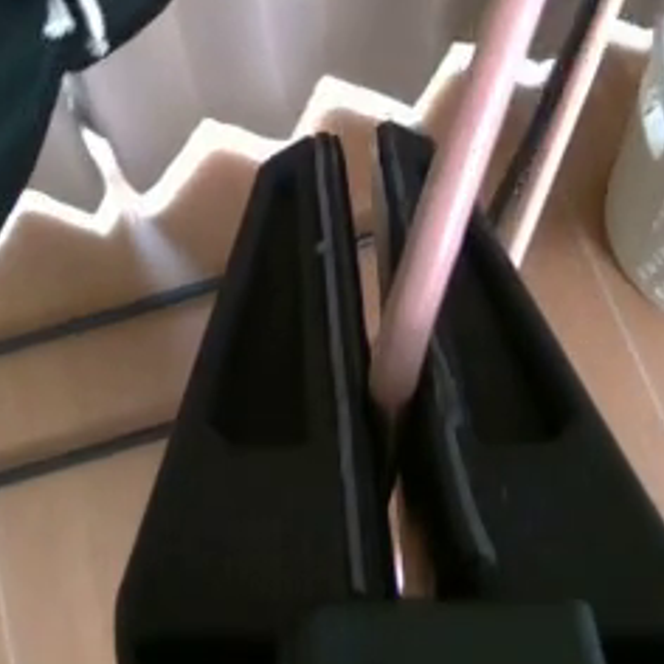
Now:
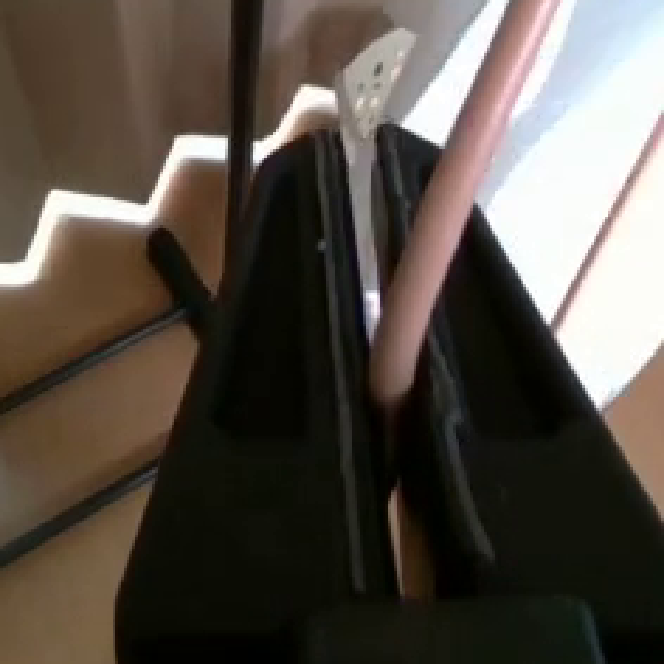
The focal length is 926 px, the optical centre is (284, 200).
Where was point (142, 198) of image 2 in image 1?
[409, 98]
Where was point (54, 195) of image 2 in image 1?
[326, 81]
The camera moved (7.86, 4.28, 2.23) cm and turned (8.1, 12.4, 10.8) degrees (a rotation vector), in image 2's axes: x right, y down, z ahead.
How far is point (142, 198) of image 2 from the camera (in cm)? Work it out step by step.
In image 1: (409, 98)
Lens distortion: small
Corrected for the turn = (409, 98) rotated by (-8.1, -12.4, -10.8) degrees = (200, 227)
Shift in x = 200 - 142 = 58 px
Pixels from centre = 200 - 284 = -84 px
Depth = (focal length * move right - pixels from centre * move ahead) / shift = (926 * 7.86 - (-84) * 2.23) / 58 = (7278.36 - (-187.32)) / 58 = 7465.68 / 58 = 128.7 cm
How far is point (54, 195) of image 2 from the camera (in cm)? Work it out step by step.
In image 1: (326, 81)
Lens distortion: small
Corrected for the turn = (326, 81) rotated by (-8.1, -12.4, -10.8) degrees = (114, 225)
Shift in x = 114 - 54 = 60 px
Pixels from centre = 114 - 284 = -170 px
Depth = (focal length * move right - pixels from centre * move ahead) / shift = (926 * 7.86 - (-170) * 2.23) / 60 = (7278.36 - (-379.1)) / 60 = 7657.46 / 60 = 127.6 cm
